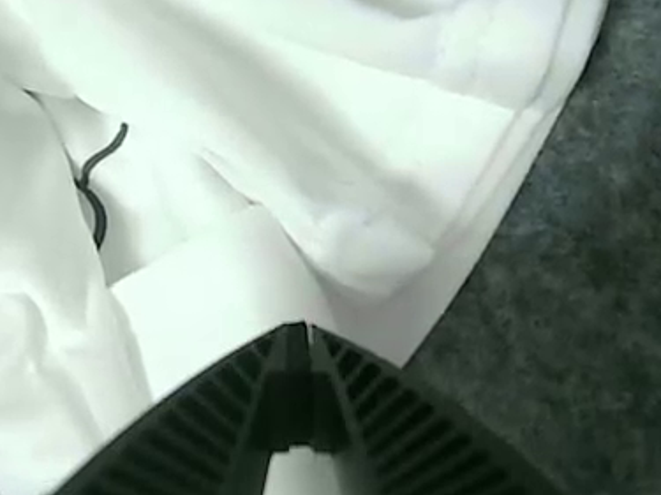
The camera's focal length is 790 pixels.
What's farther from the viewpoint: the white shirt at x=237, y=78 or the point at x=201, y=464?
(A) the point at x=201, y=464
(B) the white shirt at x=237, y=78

B

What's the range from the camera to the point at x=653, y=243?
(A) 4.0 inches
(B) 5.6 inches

B

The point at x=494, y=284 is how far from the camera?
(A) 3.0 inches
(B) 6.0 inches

B

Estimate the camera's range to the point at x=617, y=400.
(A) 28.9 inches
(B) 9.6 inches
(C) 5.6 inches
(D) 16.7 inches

C

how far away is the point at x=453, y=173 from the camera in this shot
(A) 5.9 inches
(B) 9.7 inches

A

